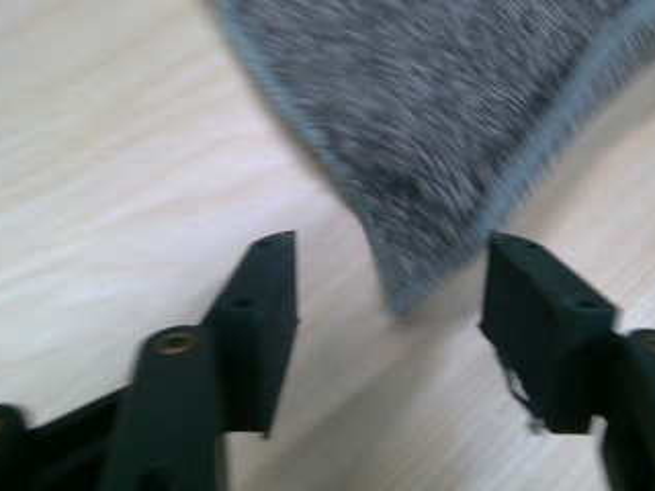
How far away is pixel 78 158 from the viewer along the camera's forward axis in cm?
14.4

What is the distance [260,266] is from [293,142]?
0.073 metres

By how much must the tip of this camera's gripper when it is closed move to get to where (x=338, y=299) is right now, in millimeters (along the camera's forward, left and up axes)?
(17, 13, -8)

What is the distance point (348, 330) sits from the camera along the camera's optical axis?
0.126 m

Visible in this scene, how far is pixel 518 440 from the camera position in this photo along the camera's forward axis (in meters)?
0.116

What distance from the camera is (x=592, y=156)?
15.1cm

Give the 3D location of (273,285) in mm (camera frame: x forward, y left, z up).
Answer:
(82, 10, -7)

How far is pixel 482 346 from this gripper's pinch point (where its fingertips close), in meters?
0.038

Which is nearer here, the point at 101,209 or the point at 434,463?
the point at 434,463

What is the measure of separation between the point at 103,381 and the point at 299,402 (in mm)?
52

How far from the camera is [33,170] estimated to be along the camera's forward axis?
0.466 feet

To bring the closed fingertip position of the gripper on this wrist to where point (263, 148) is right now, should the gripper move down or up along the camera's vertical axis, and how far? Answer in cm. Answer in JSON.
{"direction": "up", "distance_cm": 4.0}

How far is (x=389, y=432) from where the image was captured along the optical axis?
0.116 metres

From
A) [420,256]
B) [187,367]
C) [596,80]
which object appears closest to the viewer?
[187,367]

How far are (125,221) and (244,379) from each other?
82 millimetres

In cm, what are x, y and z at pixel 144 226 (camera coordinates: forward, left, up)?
(13.6, 5.5, 0.6)

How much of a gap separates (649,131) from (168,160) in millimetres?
171

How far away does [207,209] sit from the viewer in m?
0.139

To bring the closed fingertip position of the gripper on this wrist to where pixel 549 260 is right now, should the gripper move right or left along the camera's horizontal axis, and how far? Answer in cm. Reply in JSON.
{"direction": "right", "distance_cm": 2.7}

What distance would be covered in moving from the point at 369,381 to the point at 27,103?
14.2 cm

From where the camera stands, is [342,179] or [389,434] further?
[342,179]

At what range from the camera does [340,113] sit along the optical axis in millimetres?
152

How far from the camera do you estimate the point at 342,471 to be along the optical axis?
0.369ft

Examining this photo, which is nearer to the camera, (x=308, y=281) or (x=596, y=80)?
(x=308, y=281)

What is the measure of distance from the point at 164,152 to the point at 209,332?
91mm

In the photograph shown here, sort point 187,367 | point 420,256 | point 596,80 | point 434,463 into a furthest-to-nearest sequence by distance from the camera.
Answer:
point 596,80
point 420,256
point 434,463
point 187,367

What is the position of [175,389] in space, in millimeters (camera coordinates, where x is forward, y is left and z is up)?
(62, 21, -20)
